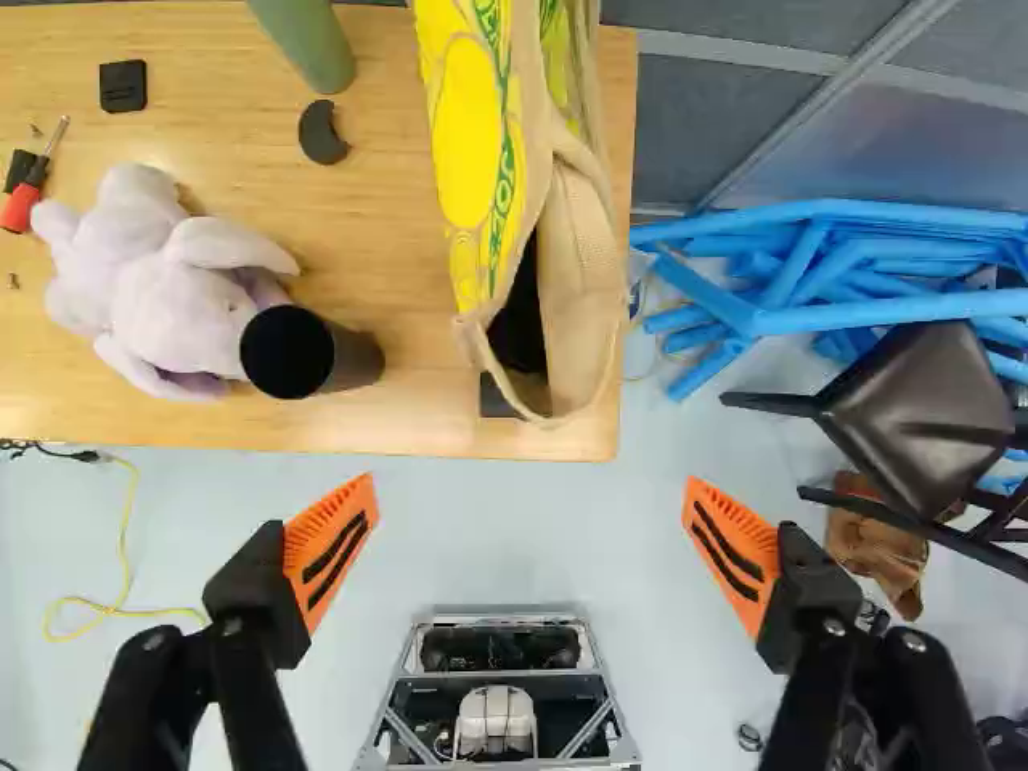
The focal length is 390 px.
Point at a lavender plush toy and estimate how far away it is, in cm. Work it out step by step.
Location: (163, 285)
Edge pixels: (100, 355), (188, 215)
Span in pixels = √((188 - 100)² + (355 - 215)²) = 165 px
True span ≈ 15.8 cm
Distance from the camera = focal length · true span / span in pixels = 390 · 15.8 / 165 = 37.3 cm
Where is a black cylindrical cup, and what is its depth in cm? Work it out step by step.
Location: (297, 354)
Edge pixels: (311, 312), (311, 394)
Span in pixels = 394 - 312 = 82 px
True span ≈ 8.7 cm
Distance from the camera = focal length · true span / span in pixels = 390 · 8.7 / 82 = 41.4 cm
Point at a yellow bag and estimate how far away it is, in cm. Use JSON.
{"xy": [508, 71], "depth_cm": 26.9}
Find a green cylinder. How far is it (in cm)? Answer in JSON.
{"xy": [305, 28], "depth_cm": 40.0}
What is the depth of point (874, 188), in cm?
96.8
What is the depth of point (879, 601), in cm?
128.0
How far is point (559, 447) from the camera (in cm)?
54.0
